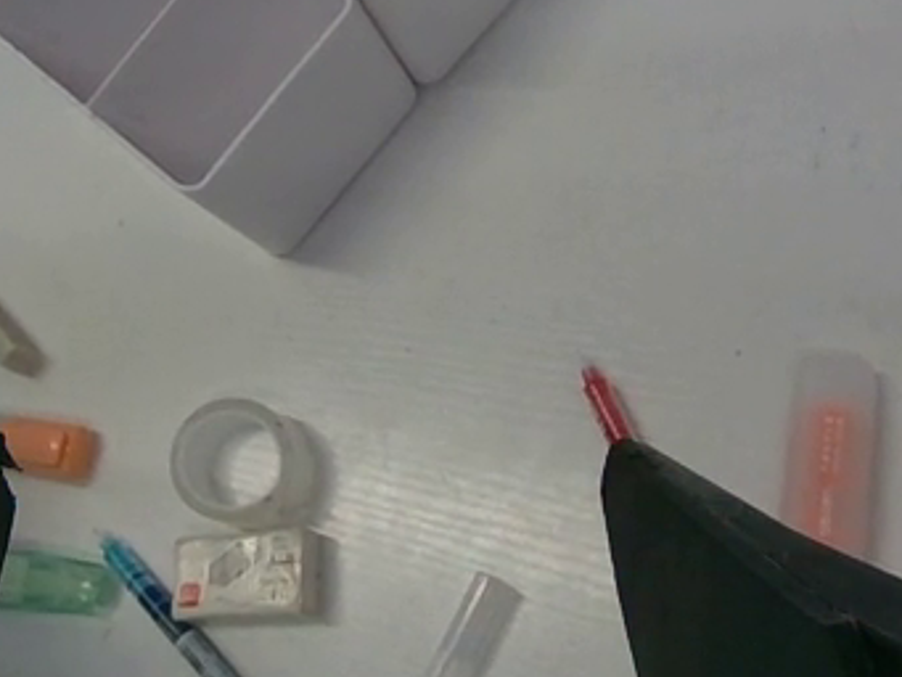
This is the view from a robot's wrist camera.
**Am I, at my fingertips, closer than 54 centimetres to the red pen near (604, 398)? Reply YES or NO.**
YES

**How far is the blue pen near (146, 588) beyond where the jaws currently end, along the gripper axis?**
10.0 centimetres

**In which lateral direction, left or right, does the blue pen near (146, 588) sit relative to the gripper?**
left

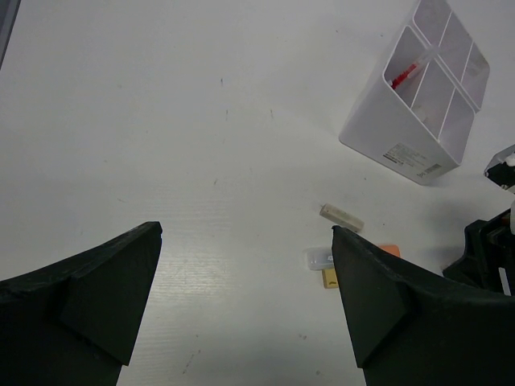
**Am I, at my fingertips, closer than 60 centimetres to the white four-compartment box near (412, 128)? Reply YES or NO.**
YES

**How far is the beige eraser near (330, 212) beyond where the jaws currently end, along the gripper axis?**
15.4 centimetres

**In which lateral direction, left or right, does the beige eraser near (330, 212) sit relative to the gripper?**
right

